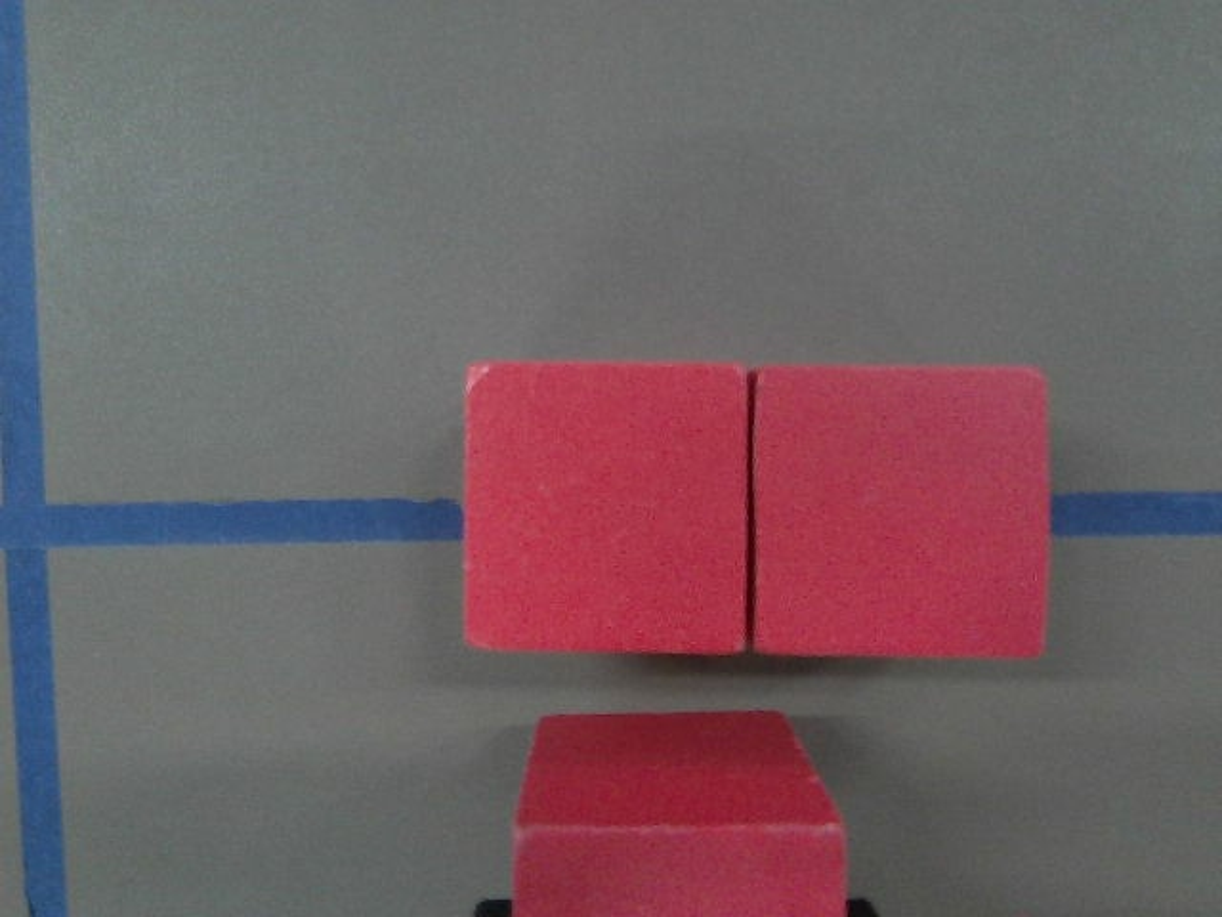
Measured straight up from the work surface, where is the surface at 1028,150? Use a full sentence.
Relative to the work surface, the height of the surface at 1028,150 is 0.0 inches.
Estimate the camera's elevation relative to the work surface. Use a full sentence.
The camera is 8.0 inches above the work surface.
